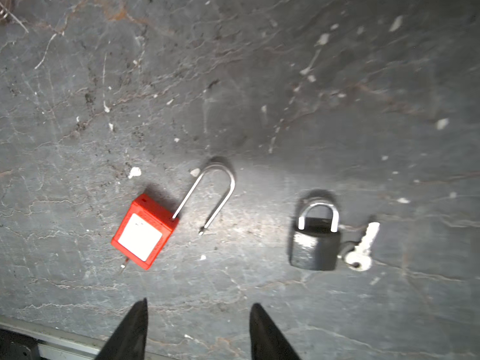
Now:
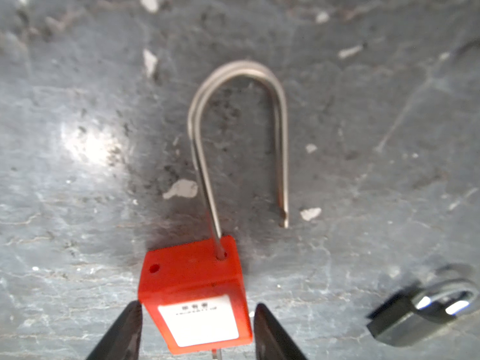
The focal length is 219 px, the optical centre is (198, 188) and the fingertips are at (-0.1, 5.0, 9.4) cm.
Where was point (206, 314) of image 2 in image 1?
[145, 235]
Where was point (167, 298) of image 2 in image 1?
[141, 212]
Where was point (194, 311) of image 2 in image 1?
[143, 228]
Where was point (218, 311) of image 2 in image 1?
[151, 238]
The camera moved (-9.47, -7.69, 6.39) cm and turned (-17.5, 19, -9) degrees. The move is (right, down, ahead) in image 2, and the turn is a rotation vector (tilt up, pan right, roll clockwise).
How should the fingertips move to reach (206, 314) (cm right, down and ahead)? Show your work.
Same point in image 1: (145, 235)
Lens distortion: small
Corrected for the turn = (145, 235) rotated by (17.5, -19, 9) degrees = (57, 152)
Disparity in y = 152 − 314 = -162 px
Pixels from centre = 152 − 188 = -36 px
Depth = (focal length × move down − pixels from centre × move ahead) / disparity = (219 × (-7.69) − (-36) × 6.39) / (-162) = (-1684.11 − (-230.04)) / (-162) = -1454.07 / (-162) = 9.0 cm
Right of the camera ≈ 0.3 cm
Down from the camera ≈ 4.9 cm
Offset = (right, down, depth) − fingertips = (0.3, 4.9, 9.0) − (-0.1, 5.0, 9.4) = (0.4, -0.1, -0.4) cm
Between the fingers? yes
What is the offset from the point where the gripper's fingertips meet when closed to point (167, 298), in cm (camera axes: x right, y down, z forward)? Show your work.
Same point in image 1: (141, 212)
Lens distortion: small
Corrected for the turn = (141, 212) rotated by (17.5, -19, 9) degrees = (52, 125)
Disparity in y = 125 − 298 = -173 px
Pixels from centre = 125 − 188 = -63 px
Depth = (focal length × move down − pixels from centre × move ahead) / disparity = (219 × (-7.69) − (-63) × 6.39) / (-173) = (-1684.11 − (-402.57)) / (-173) = -1281.54 / (-173) = 7.4 cm
Right of the camera ≈ -1.0 cm
Down from the camera ≈ 3.5 cm
Offset = (right, down, depth) − fingertips = (-1.0, 3.5, 7.4) − (-0.1, 5.0, 9.4) = (-0.9, -1.5, -2.0) cm
Between the fingers? no
